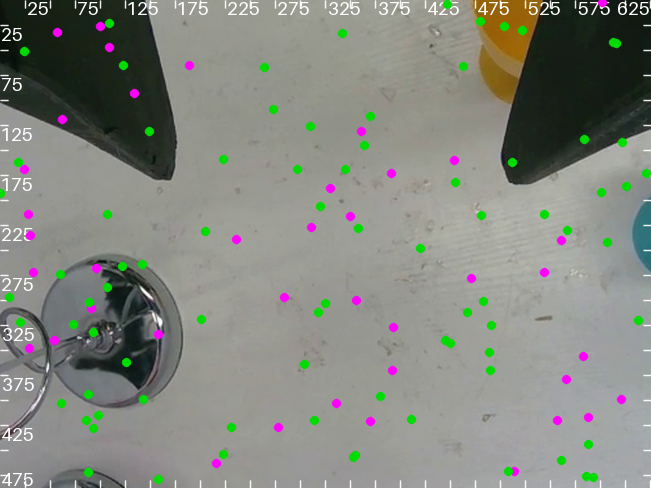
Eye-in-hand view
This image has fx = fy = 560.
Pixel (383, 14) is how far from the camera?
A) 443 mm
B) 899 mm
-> A)
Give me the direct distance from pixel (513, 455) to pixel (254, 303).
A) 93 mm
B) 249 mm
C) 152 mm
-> B)
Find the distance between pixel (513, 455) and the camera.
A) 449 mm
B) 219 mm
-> A)
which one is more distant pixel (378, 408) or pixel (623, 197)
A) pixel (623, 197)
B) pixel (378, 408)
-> B)
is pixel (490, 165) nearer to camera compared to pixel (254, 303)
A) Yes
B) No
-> A)
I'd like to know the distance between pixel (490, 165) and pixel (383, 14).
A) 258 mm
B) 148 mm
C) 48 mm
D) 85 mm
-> B)
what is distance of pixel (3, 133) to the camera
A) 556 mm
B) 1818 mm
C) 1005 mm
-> A)
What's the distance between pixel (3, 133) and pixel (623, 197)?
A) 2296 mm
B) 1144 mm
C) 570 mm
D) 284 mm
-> C)
